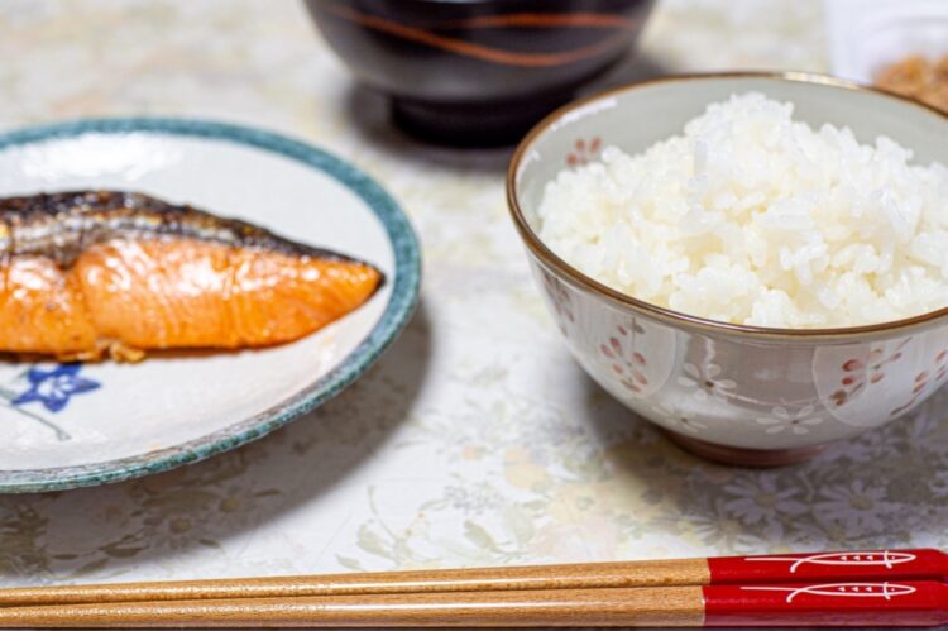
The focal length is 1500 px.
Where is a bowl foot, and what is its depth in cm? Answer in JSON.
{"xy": [472, 120], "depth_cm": 50.4}
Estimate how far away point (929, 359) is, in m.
0.339
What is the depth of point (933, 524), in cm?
36.2
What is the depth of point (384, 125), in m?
0.535
